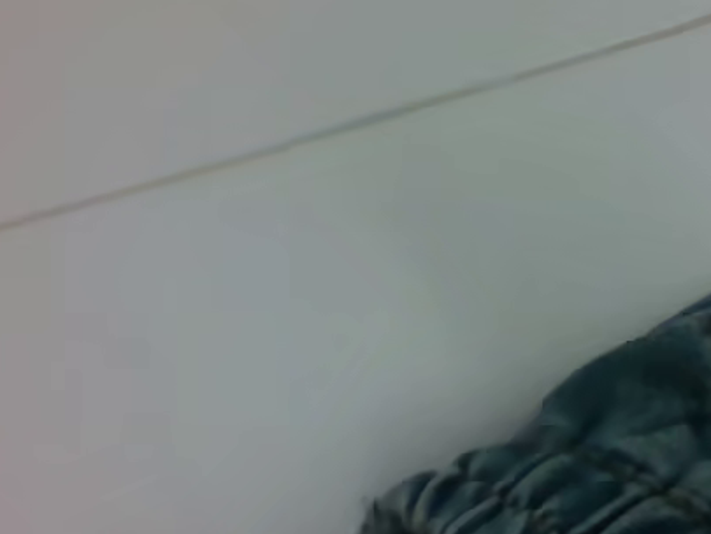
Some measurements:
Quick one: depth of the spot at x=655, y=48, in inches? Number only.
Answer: 14.7
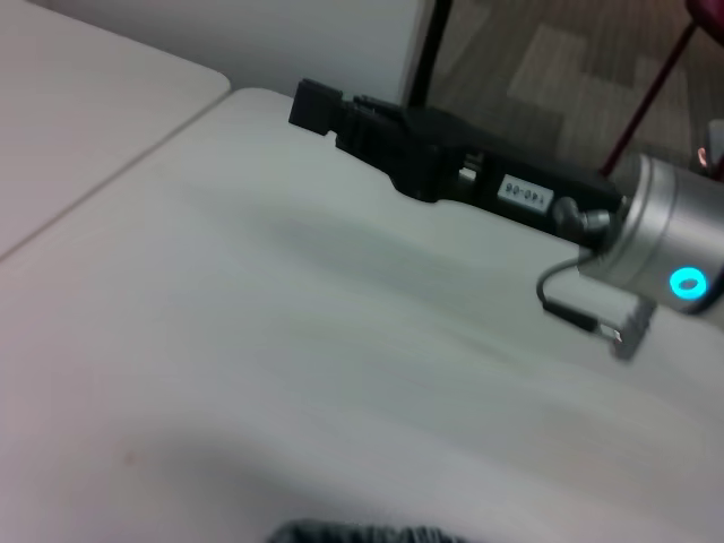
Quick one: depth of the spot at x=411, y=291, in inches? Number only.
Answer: 18.4
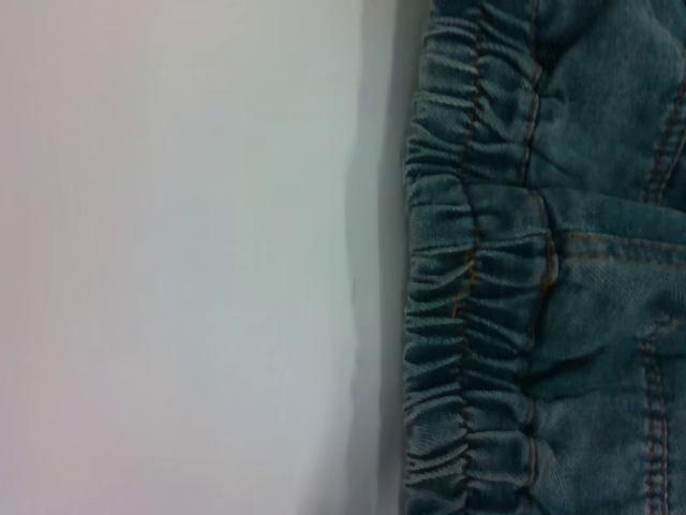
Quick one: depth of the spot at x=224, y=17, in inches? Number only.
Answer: 7.0
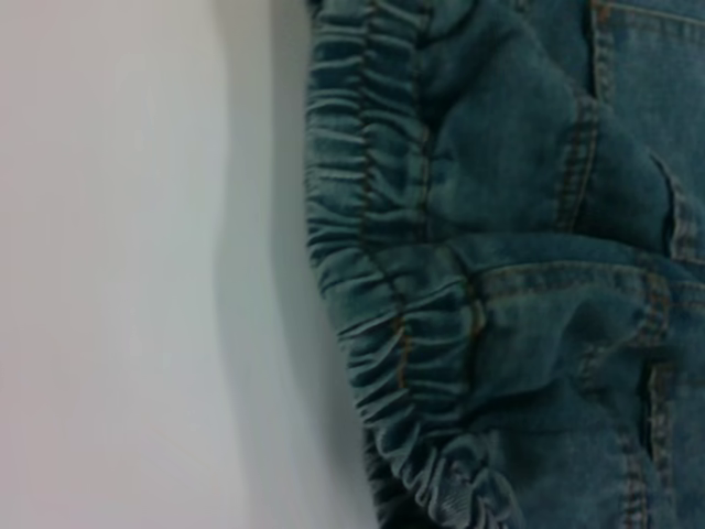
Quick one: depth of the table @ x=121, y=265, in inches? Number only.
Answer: 7.1
